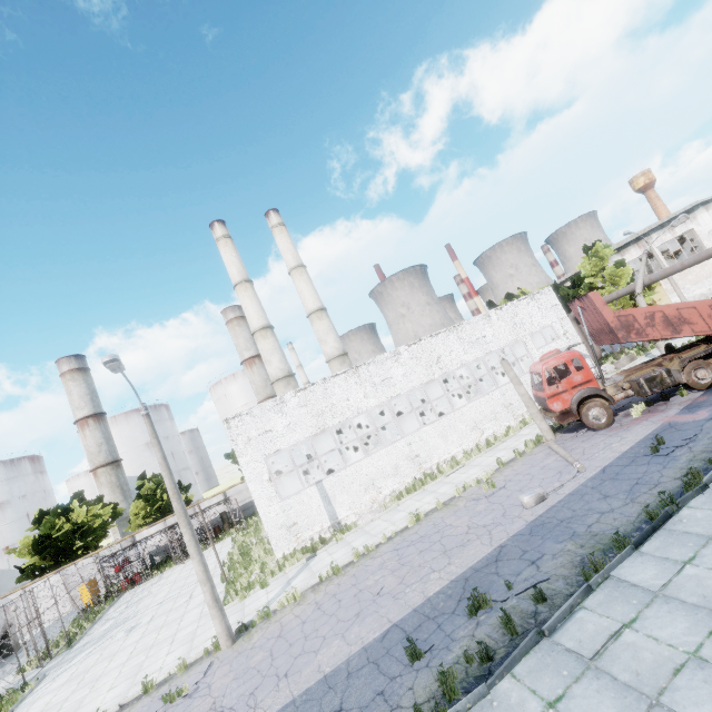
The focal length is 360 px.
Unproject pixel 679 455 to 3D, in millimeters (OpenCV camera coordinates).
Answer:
(10007, 3083, 11023)

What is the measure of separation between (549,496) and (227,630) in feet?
39.0

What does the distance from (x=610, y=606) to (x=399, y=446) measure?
14.8 metres

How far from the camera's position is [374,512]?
19.0 meters

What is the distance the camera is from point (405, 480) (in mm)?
21016

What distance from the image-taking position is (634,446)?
13008 mm

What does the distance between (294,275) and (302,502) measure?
31136 mm

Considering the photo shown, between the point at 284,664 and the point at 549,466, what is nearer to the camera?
the point at 284,664

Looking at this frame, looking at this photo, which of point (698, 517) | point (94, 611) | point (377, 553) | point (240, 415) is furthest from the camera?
point (94, 611)

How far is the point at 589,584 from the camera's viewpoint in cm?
742

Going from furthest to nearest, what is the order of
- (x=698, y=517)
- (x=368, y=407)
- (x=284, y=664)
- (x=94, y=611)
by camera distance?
(x=94, y=611), (x=368, y=407), (x=284, y=664), (x=698, y=517)

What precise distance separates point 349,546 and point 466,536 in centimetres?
622

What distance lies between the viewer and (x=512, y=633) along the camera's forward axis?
717 cm

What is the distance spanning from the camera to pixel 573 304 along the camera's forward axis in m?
18.5

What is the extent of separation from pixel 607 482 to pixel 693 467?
2.18m

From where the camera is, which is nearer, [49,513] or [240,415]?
[240,415]

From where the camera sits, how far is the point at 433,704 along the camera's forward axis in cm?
648

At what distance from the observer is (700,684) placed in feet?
16.1

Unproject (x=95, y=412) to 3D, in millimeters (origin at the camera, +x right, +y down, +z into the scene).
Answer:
(-55648, 11984, 75938)

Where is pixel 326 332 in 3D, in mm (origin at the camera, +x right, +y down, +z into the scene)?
(-3532, -2866, 42656)

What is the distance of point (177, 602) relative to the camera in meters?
19.6

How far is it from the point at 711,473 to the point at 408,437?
46.2ft

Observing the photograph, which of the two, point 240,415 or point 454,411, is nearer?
point 240,415
